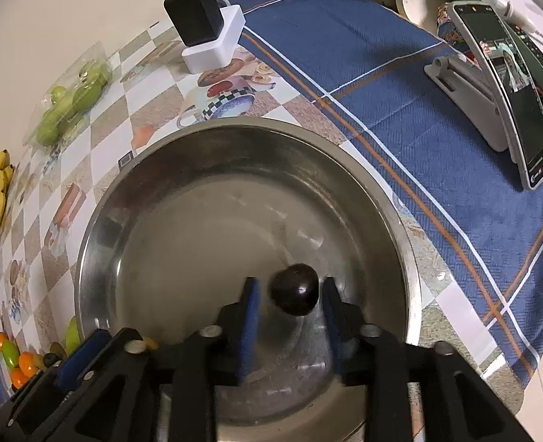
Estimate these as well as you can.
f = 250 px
Give me the depth of the dark glossy cherry @ column 294, row 294. -> 11.2 centimetres
Give me the depth of the spot at pixel column 160, row 265. -> 17.2 centimetres
Give me the depth of the spot at pixel column 306, row 173. -> 15.2 centimetres
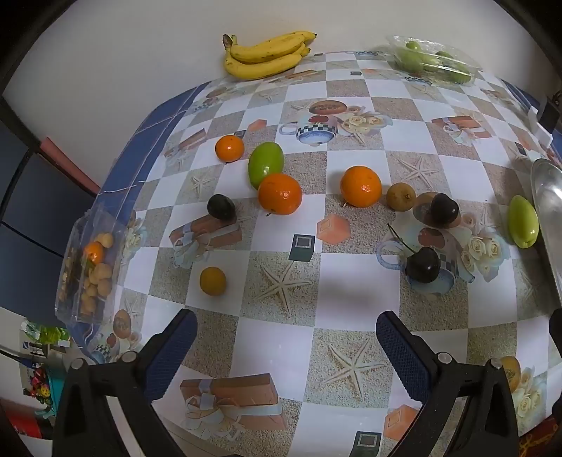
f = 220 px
Give me the depth of the small yellow fruit @ column 212, row 280. -> 18.1 centimetres
Give me the depth of the green mango @ column 265, row 164. -> 20.2 centimetres
Give me the depth of the spot at pixel column 170, row 238. -> 24.3 centimetres
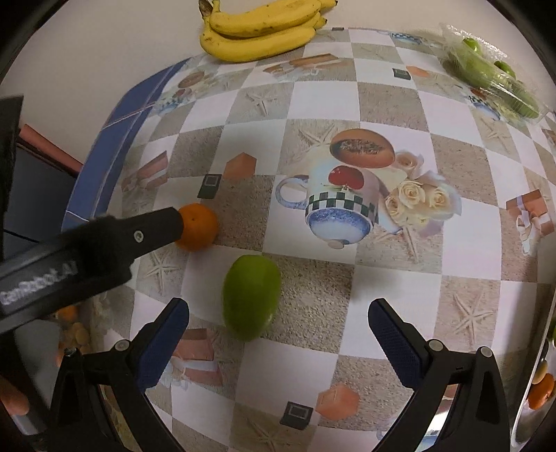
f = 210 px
Give me the depth of the spot at pixel column 379, row 249. -> 13.2 centimetres
Give me the depth of the desk @ column 399, row 278. -> 12.4 centimetres
Give me the depth of the oblong green fruit @ column 251, row 296. -> 11.8 centimetres
